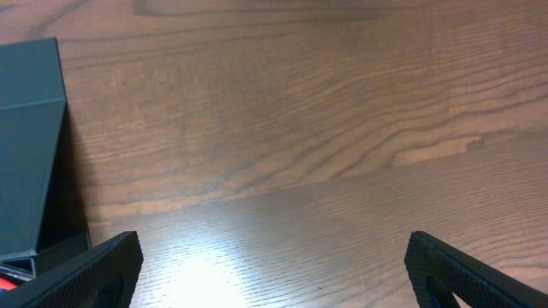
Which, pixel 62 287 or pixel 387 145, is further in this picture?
pixel 387 145

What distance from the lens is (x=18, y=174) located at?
299 millimetres

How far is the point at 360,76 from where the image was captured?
1.164ft

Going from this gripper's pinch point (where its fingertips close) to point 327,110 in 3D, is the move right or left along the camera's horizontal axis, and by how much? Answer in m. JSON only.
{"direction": "right", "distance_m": 0.071}

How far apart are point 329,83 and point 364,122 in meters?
0.067

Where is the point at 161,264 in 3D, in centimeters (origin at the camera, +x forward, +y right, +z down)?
(34.9, -13.9, 14.2)

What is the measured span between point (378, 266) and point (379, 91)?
22.7 cm

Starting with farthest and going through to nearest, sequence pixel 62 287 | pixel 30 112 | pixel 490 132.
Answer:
pixel 490 132 → pixel 30 112 → pixel 62 287

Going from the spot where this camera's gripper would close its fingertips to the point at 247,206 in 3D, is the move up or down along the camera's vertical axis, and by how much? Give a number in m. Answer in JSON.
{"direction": "down", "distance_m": 0.034}

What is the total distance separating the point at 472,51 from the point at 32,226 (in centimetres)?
54.6

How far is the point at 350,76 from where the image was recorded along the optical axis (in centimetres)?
35.4

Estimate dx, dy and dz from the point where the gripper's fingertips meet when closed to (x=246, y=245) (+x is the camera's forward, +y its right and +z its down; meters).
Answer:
(0.257, -0.032, 0.084)

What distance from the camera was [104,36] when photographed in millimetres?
344

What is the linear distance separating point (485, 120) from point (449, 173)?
0.085m

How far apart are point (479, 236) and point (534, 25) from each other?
11.26 inches

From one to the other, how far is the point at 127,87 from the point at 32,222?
17.7 centimetres

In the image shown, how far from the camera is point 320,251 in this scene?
1.165 feet

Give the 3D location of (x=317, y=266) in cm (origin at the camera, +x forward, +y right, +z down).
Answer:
(35.5, 5.9, 14.6)

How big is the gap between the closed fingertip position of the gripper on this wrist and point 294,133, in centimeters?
26.6

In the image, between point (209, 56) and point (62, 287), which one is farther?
point (209, 56)

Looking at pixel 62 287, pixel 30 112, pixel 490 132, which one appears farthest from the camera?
pixel 490 132

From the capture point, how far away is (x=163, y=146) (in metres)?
0.348

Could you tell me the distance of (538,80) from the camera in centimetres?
36.2

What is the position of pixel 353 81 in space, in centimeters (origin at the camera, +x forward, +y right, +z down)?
(35.4, 10.4, -9.1)

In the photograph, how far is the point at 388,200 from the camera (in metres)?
0.357

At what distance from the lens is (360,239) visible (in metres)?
0.357

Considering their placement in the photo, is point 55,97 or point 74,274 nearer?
point 74,274
